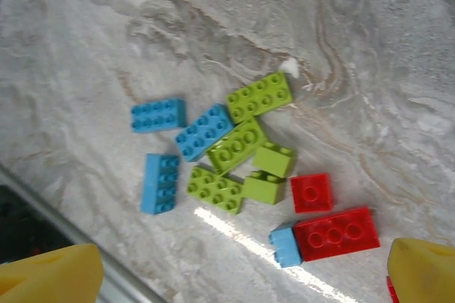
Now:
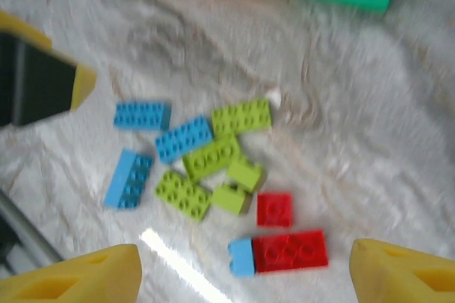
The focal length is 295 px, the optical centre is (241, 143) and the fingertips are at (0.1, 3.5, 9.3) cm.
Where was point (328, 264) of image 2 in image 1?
[379, 242]
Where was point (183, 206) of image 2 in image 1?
[218, 202]
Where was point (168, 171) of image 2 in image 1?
[195, 168]
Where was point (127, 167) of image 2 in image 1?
[155, 171]
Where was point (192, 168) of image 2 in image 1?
[218, 161]
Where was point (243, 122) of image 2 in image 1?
[261, 102]
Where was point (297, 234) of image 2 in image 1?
[340, 216]
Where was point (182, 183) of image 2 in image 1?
[212, 179]
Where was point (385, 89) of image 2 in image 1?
[420, 29]
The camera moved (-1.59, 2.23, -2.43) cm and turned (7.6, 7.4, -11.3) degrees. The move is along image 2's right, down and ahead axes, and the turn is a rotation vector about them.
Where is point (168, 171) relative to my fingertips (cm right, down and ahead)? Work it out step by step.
In image 1: (195, 168)
Lens distortion: small
Without the rotation = (195, 168) rotated by (-7.6, -7.4, 11.3) degrees = (146, 195)
Shift in y = 195 - 171 = 24 px
Pixels from centre = 195 - 143 = 52 px
Depth = (focal length · move down - pixels from centre · move ahead) / shift = (295 · 2.23 - 52 · (-2.43)) / 24 = (657.85 - (-126.36)) / 24 = 784.21 / 24 = 32.7 cm
Right of the camera = (x - centre x) · depth / focal length = (168 - 241) · 32.7 / 295 = -8.1 cm
Down from the camera = (y - centre y) · depth / focal length = (171 - 143) · 32.7 / 295 = 3.1 cm
From the fingertips = (right, down, depth) - fingertips = (-8.1, 3.1, 32.7) - (0.1, 3.5, 9.3) = (-8.2, -0.4, 23.4) cm
Would closing now pinch that exact spot? no
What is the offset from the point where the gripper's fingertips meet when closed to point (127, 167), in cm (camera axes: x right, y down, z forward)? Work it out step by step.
In image 1: (155, 171)
Lens distortion: small
Without the rotation = (155, 171) rotated by (-7.6, -7.4, 11.3) degrees = (102, 191)
Shift in x = 102 - 127 = -25 px
Pixels from centre = 102 - 241 = -139 px
Depth = (focal length · move right - pixels from centre · move ahead) / shift = (295 · (-1.59) - (-139) · (-2.43)) / (-25) = (-469.05 - 337.77) / (-25) = -806.82 / (-25) = 32.3 cm
Right of the camera = (x - centre x) · depth / focal length = (127 - 241) · 32.3 / 295 = -12.5 cm
Down from the camera = (y - centre y) · depth / focal length = (167 - 143) · 32.3 / 295 = 2.6 cm
From the fingertips = (right, down, depth) - fingertips = (-12.5, 2.6, 32.3) - (0.1, 3.5, 9.3) = (-12.6, -0.9, 23.0) cm
Would closing now pinch that exact spot? no
